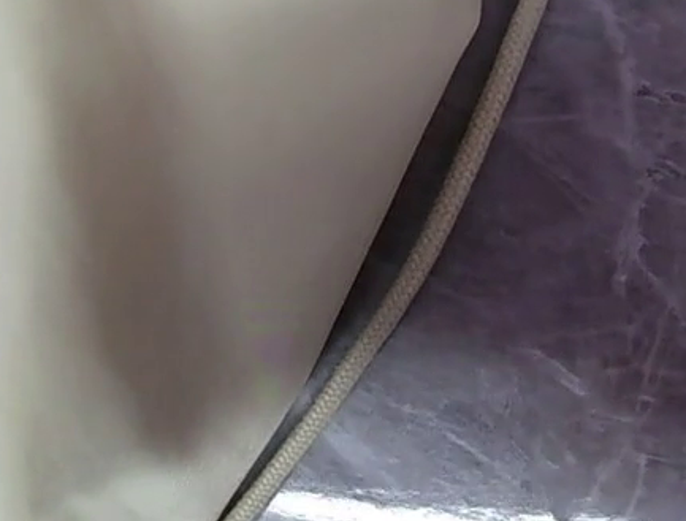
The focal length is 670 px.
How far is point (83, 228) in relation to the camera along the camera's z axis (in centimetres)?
10.3

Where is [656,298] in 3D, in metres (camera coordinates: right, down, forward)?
(0.060, 0.007, 0.116)

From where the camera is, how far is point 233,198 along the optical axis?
0.11 meters

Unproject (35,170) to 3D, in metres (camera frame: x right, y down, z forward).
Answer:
(-0.049, -0.014, 0.098)

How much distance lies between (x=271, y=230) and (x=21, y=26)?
55 mm

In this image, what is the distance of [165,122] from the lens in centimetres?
10.3

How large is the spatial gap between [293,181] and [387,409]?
53mm

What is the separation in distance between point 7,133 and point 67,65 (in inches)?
0.59

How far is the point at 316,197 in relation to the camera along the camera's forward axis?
0.12 meters

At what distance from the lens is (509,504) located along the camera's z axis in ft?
0.43

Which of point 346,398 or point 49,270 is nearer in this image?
point 49,270

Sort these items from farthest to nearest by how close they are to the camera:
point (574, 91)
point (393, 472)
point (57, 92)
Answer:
1. point (393, 472)
2. point (574, 91)
3. point (57, 92)

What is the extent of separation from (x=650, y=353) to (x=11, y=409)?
12.1 cm

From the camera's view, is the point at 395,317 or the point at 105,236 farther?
the point at 395,317

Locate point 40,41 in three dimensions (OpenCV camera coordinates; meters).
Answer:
(-0.047, -0.034, 0.092)

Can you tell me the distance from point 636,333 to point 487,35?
0.06 meters

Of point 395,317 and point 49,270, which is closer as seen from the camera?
point 49,270

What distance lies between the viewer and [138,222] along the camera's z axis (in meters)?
0.11

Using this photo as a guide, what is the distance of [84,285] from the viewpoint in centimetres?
10.6

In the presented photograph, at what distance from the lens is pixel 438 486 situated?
0.14 m

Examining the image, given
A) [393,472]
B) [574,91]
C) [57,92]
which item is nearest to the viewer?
[57,92]

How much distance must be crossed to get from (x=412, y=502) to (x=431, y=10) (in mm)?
99

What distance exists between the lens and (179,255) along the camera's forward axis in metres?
0.11
